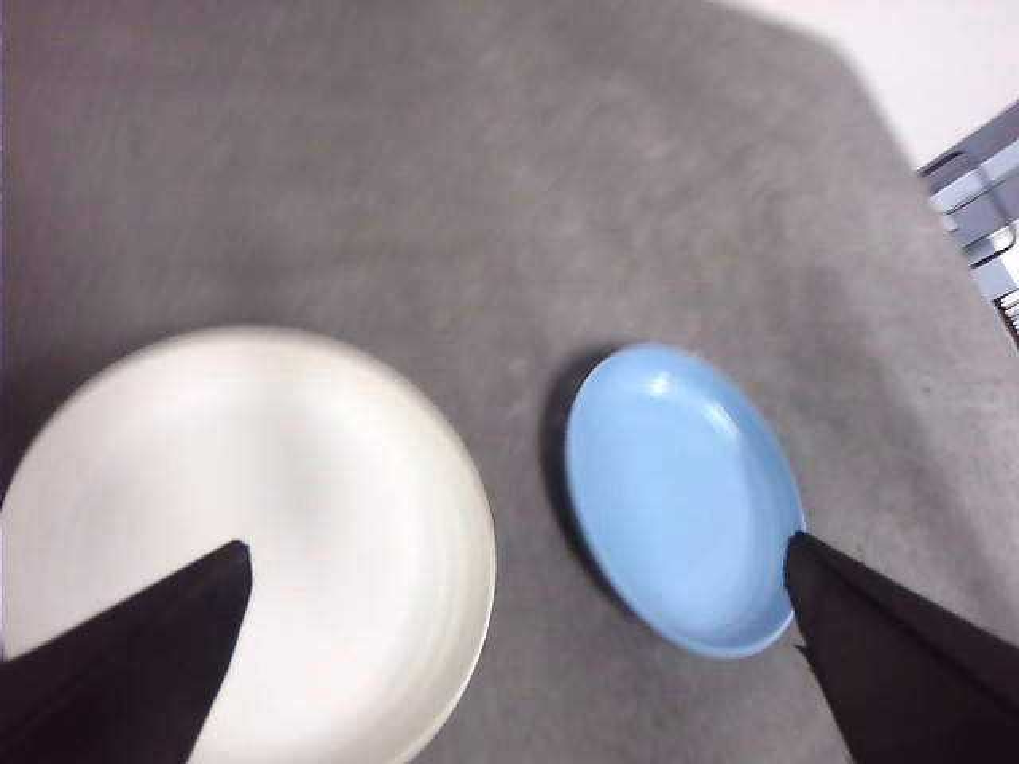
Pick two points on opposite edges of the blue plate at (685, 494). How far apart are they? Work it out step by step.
Physical size ≈ 19.6 cm
Edges: (613, 356), (760, 650)
Size in pixels = √((760 - 613)² + (650 - 356)²) = 329 px
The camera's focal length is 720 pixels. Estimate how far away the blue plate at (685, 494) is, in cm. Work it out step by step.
Distance = focal length × physical size / size in pixels = 720 × 19.6 / 329 = 42.9 cm
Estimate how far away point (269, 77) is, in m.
0.441
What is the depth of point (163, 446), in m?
0.318
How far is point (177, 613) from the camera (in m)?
0.100
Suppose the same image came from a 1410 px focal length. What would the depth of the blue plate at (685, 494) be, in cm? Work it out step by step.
Distance = focal length × physical size / size in pixels = 1410 × 19.6 / 329 = 84.0 cm
